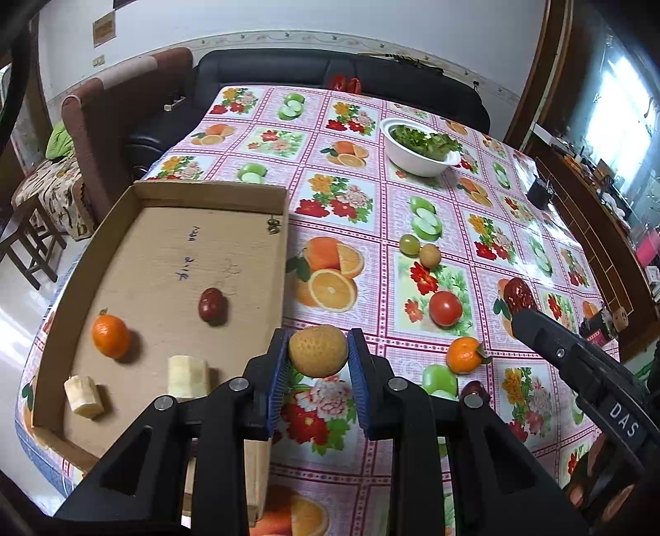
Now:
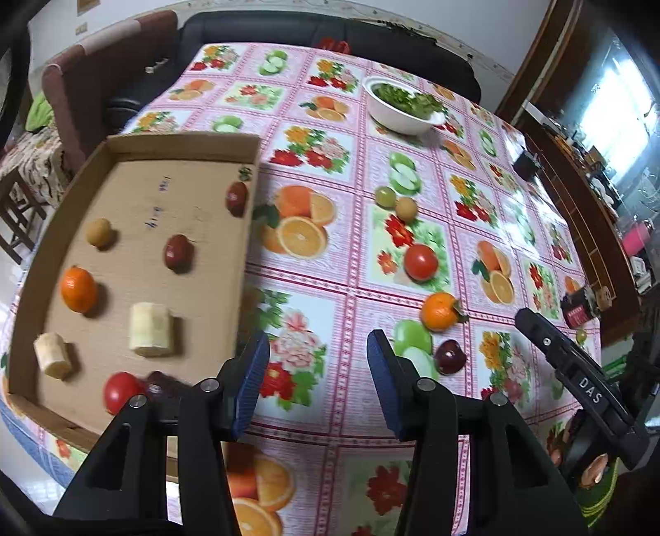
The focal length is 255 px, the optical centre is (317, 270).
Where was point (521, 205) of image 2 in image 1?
[537, 235]
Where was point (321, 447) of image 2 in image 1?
[354, 487]
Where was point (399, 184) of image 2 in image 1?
[421, 230]
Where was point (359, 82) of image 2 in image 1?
[376, 124]
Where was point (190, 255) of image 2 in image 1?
[225, 309]
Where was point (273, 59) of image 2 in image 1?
[291, 102]
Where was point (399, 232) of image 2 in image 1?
[423, 279]
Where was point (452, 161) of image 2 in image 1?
[470, 200]
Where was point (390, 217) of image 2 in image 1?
[414, 265]
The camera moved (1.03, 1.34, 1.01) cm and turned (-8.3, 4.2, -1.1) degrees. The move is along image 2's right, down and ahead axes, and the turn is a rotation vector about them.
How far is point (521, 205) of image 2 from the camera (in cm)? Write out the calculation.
In image 1: (537, 235)
Lens distortion: too large to triangulate
Depth: about 35.1 cm
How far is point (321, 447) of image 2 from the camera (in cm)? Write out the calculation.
In image 1: (354, 487)
Lens distortion: too large to triangulate
Depth: about 14.7 cm
